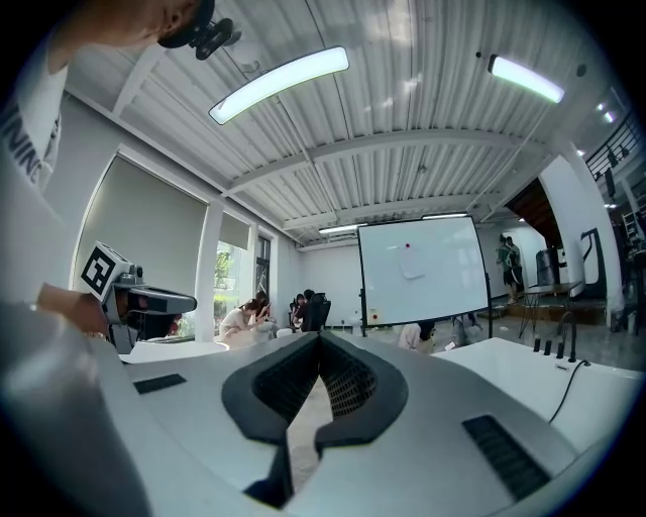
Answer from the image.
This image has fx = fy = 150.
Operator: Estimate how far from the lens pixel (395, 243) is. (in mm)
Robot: 1300 millimetres
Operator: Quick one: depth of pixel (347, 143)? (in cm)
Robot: 165.5 centimetres
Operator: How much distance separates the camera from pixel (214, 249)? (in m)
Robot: 2.159 metres
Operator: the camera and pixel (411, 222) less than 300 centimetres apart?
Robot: Yes
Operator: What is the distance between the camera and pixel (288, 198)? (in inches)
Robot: 115.7 inches
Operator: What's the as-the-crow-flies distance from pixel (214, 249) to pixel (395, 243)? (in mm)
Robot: 2502 millimetres
